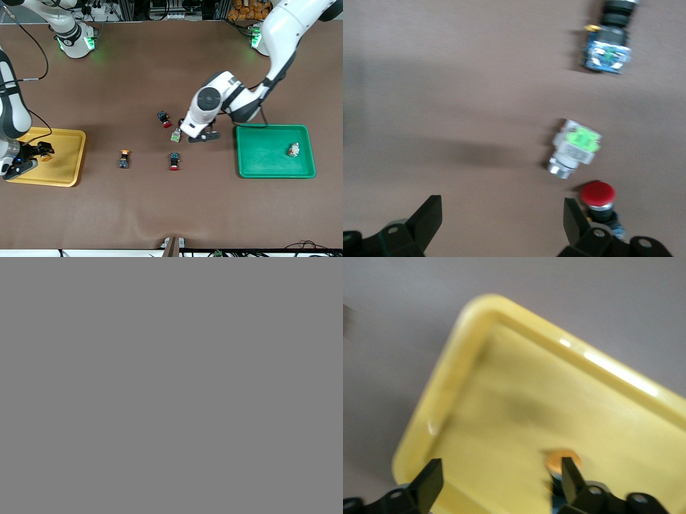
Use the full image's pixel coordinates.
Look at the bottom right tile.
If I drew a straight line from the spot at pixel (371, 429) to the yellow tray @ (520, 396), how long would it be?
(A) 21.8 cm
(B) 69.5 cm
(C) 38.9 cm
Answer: A
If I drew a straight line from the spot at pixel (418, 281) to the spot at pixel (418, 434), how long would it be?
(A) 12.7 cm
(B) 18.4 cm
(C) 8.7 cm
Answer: B
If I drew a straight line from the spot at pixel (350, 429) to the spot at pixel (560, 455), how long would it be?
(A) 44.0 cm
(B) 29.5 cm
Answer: B
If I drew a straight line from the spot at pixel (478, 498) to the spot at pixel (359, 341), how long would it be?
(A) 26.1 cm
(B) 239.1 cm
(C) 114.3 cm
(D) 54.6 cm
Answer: A
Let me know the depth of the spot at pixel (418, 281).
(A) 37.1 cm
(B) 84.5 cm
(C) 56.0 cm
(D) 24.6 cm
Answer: D
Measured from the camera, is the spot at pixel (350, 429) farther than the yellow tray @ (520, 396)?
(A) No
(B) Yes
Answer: B
